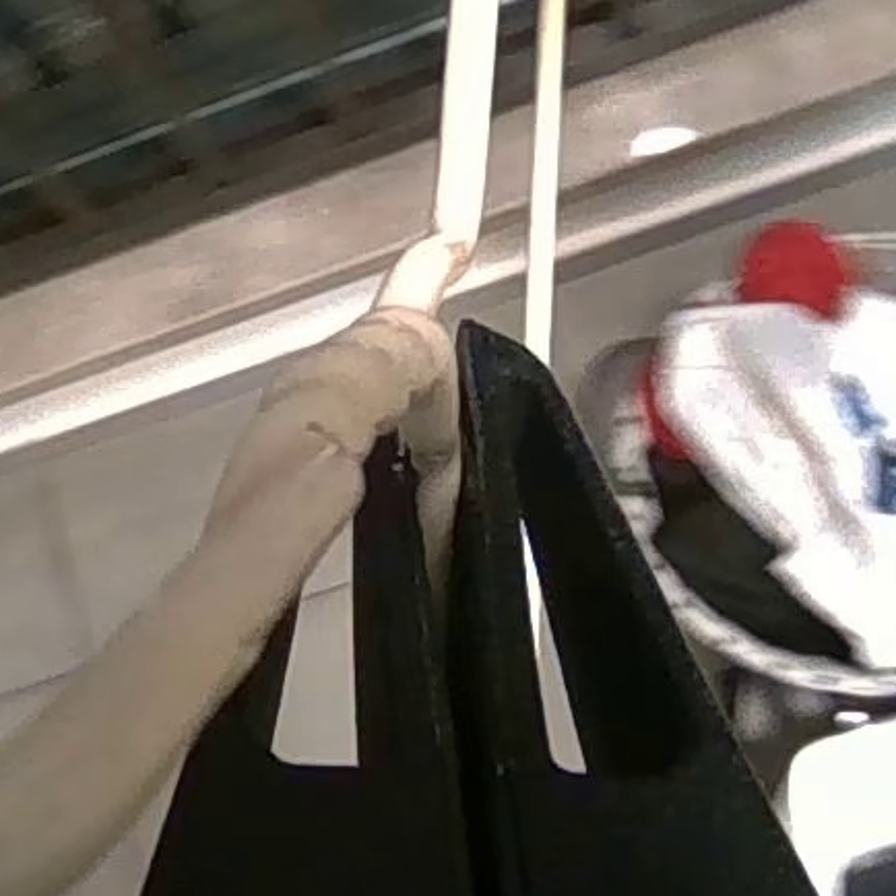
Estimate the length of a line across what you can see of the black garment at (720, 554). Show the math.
Physical size ≈ 17.7 cm
Opposite edges: (656, 492), (826, 658)
Size in pixels = sqrt((826 - 656)^2 + (658 - 492)^2) = 238 px
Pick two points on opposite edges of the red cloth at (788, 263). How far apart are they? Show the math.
Physical size ≈ 8.3 cm
Opposite edges: (741, 254), (852, 277)
Size in pixels = sqrt((852 - 741)^2 + (277 - 254)^2) = 113 px
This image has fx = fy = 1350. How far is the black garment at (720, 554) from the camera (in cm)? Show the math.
Depth = focal length * physical size / size in pixels = 1350 * 17.7 / 238 = 100.4 cm
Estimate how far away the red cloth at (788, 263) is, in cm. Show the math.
Depth = focal length * physical size / size in pixels = 1350 * 8.3 / 113 = 99.2 cm
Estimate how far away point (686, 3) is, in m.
1.15
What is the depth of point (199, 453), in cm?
138.6
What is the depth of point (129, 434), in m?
1.41
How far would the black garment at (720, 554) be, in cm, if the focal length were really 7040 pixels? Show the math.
Depth = focal length * physical size / size in pixels = 7040 * 17.7 / 238 = 523.6 cm
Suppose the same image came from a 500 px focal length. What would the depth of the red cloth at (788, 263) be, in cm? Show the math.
Depth = focal length * physical size / size in pixels = 500 * 8.3 / 113 = 36.7 cm
